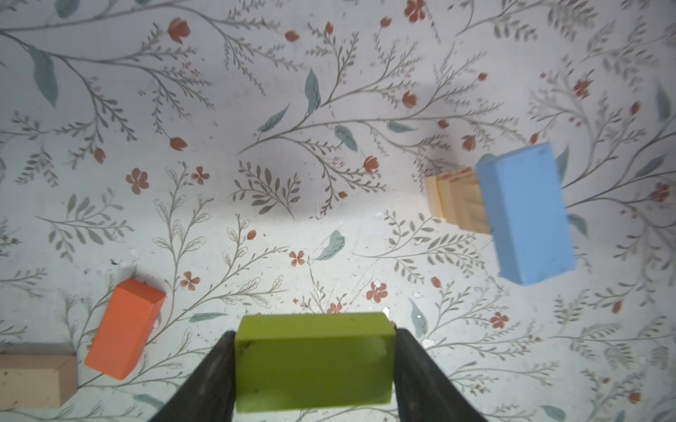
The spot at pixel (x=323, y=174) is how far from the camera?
18.1 cm from the camera.
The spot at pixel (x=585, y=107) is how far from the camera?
18.6 cm from the camera.
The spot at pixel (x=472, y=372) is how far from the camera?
19.8 cm from the camera.
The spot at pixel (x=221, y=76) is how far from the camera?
17.3 cm from the camera.
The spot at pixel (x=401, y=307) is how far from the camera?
19.1 cm from the camera.
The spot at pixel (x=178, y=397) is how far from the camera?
6.5 cm from the camera.
